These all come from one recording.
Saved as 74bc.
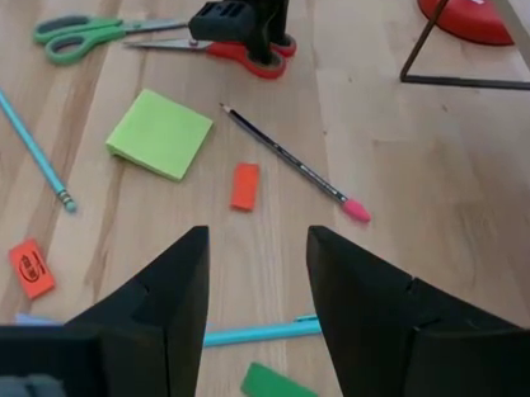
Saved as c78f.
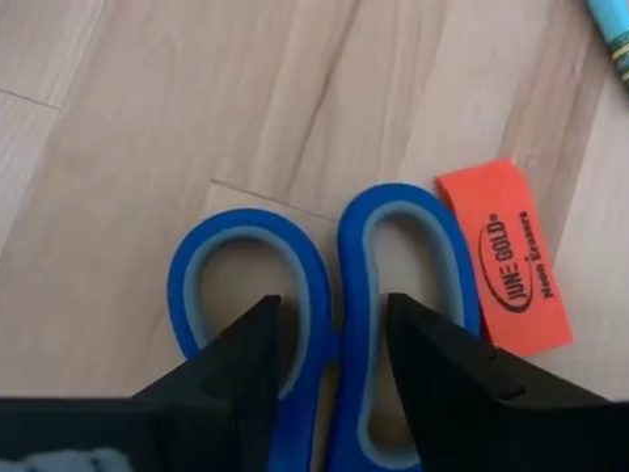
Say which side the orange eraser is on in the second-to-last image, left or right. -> left
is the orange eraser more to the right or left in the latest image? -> right
